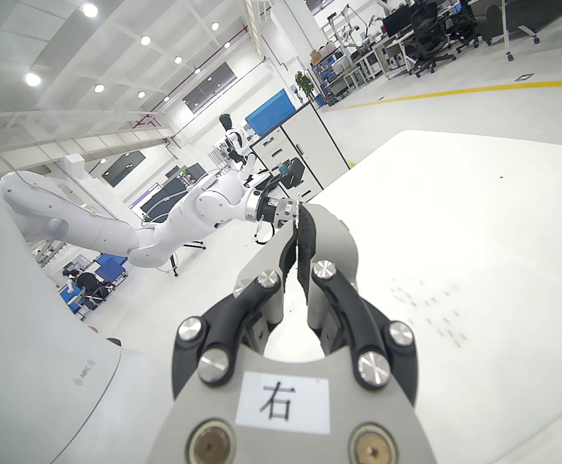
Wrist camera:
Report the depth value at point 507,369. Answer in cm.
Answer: Looks like 17.7 cm.
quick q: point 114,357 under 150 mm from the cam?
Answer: nope
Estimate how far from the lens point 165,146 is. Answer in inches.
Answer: Roughly 235.0 in.
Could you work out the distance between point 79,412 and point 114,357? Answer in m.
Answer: About 0.093 m apart.
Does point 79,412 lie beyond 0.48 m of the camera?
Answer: nope
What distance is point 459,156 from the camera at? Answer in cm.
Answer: It's 40.7 cm away.
